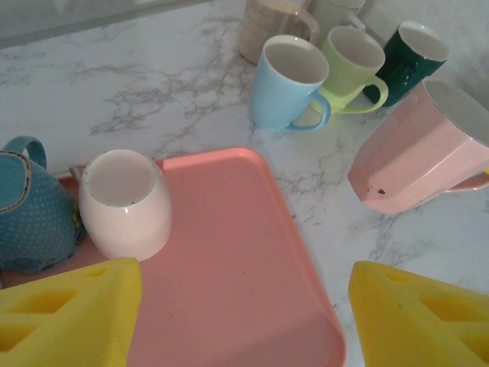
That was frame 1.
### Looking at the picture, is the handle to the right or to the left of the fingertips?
Left

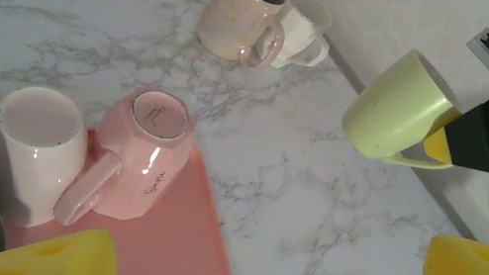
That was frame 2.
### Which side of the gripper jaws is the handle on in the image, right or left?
Left

